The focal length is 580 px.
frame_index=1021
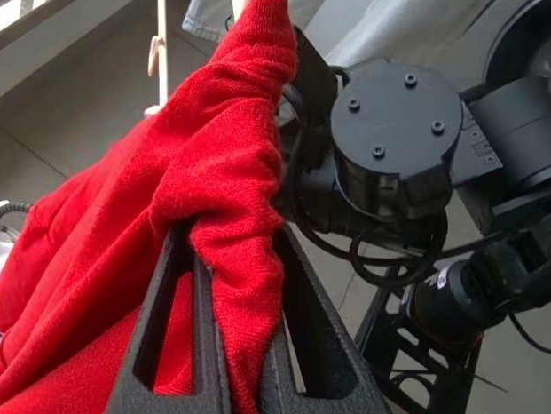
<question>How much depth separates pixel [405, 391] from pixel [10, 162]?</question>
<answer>0.41 m</answer>
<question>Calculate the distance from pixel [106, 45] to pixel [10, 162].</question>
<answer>0.45 m</answer>
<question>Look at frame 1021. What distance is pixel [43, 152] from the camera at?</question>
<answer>1.18 m</answer>
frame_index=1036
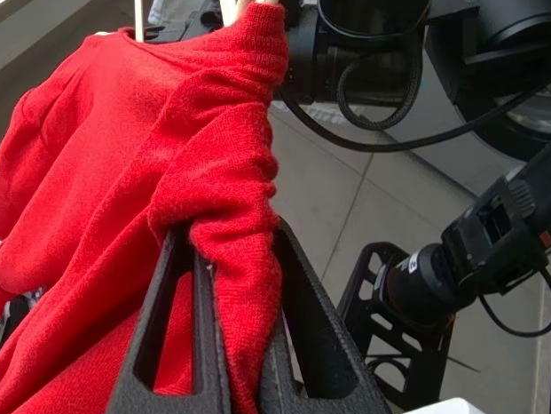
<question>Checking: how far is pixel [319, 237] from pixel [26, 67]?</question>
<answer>0.81 m</answer>
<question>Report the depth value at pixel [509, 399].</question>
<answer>1.46 m</answer>
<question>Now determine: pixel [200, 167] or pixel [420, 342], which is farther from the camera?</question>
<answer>Pixel [420, 342]</answer>
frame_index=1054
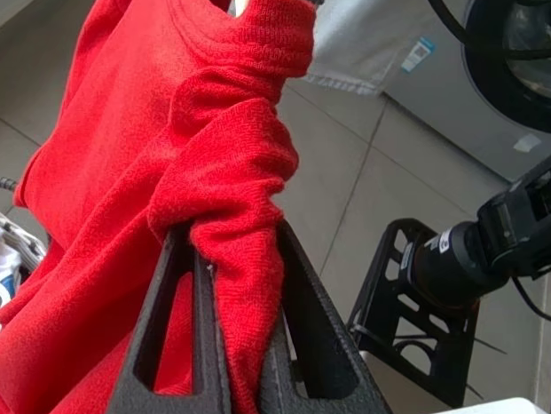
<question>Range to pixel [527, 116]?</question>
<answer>1.61 m</answer>
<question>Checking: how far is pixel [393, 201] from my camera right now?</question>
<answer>1.56 m</answer>
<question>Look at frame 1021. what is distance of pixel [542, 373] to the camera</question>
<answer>1.53 m</answer>
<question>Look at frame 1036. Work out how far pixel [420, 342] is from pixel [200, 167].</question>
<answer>0.69 m</answer>
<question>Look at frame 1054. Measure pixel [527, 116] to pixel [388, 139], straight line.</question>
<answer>0.34 m</answer>
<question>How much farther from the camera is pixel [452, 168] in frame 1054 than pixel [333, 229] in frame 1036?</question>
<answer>0.27 m</answer>
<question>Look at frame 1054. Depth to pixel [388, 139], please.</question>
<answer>1.68 m</answer>
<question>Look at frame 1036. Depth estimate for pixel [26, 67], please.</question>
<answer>1.28 m</answer>
